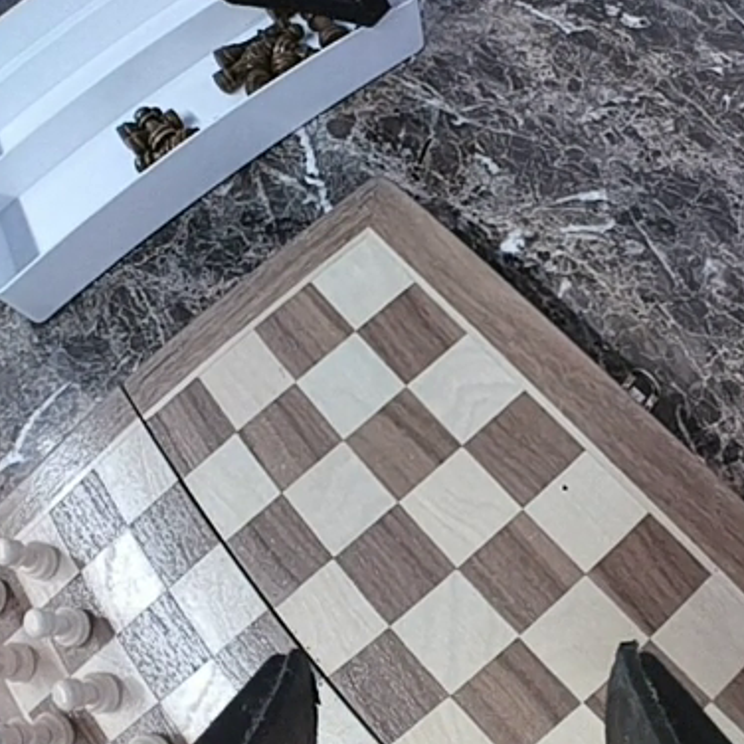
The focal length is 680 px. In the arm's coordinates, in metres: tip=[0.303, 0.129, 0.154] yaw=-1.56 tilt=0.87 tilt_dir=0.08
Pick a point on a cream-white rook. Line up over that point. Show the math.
Cream-white rook: pixel (66, 624)
Going straight down, the gripper lands at: (495, 659)
Error right in the picture ~ -0.157 m
Error up in the picture ~ 0.001 m
Picture right, in the arm's axes = (cos(yaw), sin(yaw)) = (cos(-1.56), sin(-1.56)) = (0.011, -1.000)
Picture up, in the arm's axes = (-sin(yaw), cos(yaw)) = (1.000, 0.011)
Move = error right * picture right + error up * picture up = -0.157 * (0.011, -1.000) + 0.001 * (1.000, 0.011) = (-0.001, 0.157) m
Target = tip + move = (0.303, 0.129) + (-0.001, 0.157) = (0.302, 0.286) m
Distance to move = sqrt((-0.001)**2 + 0.157**2) = 0.157 m
Lined up already (within 0.02 m)? 0.157 >= 0.02, so no
